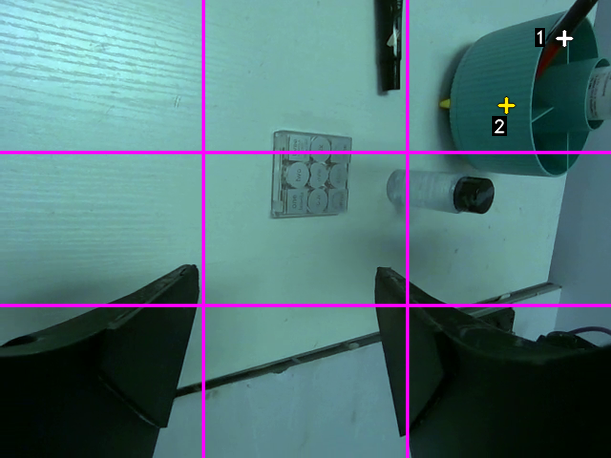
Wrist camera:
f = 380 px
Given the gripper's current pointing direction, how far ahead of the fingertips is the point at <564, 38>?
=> Approximately 242 mm.
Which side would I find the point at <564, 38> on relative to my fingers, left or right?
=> Right, that's it.
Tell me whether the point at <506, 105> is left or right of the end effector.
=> For the point at <506, 105>, it's right.
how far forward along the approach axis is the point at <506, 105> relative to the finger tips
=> Something like 215 mm.
